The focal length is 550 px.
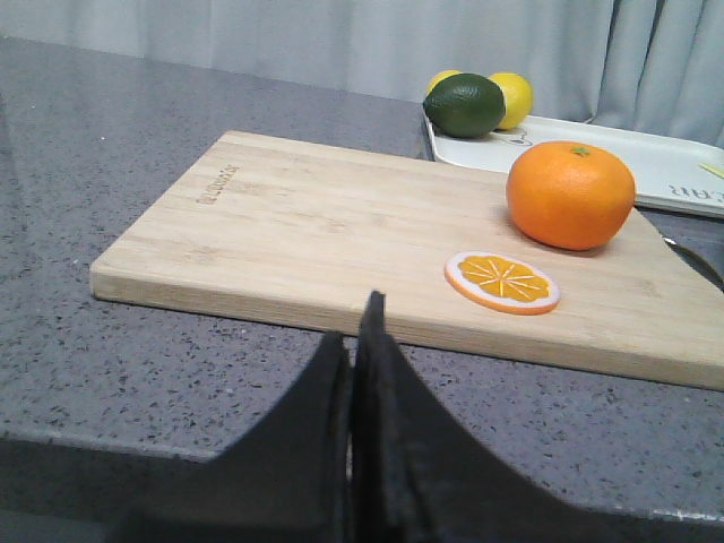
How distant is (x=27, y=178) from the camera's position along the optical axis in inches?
14.25

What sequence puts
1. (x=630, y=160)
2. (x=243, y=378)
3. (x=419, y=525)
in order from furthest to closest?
(x=630, y=160) > (x=243, y=378) > (x=419, y=525)

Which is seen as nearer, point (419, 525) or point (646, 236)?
point (419, 525)

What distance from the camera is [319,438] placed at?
0.241ft

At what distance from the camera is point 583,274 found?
317mm

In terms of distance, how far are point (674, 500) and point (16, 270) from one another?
0.29 metres

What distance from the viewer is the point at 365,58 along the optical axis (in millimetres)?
745

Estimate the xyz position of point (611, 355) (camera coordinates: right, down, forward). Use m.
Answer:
(0.113, 0.050, 0.255)

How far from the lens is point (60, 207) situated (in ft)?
1.09

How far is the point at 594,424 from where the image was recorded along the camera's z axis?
22.7 cm

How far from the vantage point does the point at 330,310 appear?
0.25 m

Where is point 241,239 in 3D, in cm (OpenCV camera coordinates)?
(-6.4, -0.4, 29.3)

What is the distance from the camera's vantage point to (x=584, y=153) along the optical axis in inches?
13.21

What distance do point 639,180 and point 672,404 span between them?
1.216ft

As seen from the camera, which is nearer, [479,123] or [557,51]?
[479,123]

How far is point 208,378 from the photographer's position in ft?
0.72

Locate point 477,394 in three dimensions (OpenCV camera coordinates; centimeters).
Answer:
(4.8, 6.2, 23.3)

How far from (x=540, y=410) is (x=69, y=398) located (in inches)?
7.12

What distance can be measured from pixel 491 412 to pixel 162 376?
0.13 m

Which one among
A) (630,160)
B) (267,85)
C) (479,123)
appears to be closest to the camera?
(479,123)

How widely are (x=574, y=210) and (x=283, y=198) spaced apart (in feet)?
0.57

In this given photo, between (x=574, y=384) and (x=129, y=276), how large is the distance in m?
0.20

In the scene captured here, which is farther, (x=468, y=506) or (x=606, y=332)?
(x=606, y=332)
